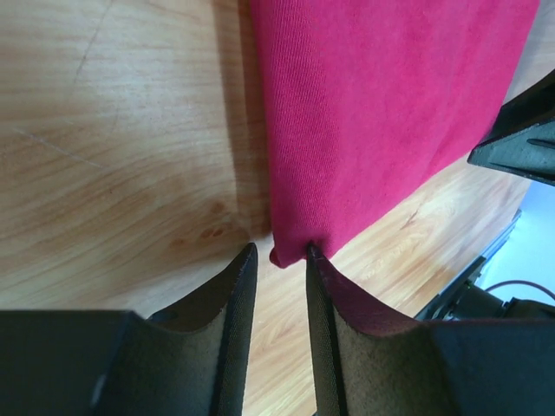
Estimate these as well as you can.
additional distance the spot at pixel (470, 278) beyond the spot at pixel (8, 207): 19.3 inches.
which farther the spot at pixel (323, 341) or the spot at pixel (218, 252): The spot at pixel (218, 252).
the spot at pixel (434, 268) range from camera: 15.9 inches.
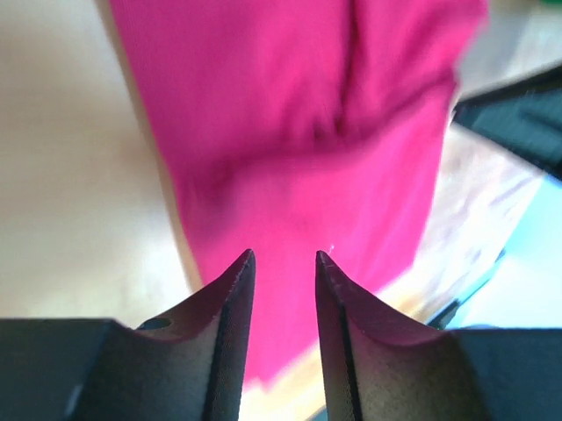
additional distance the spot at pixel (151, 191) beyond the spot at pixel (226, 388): 2.4 inches.
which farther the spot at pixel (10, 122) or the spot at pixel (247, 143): The spot at pixel (247, 143).
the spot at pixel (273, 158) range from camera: 6.3 inches.
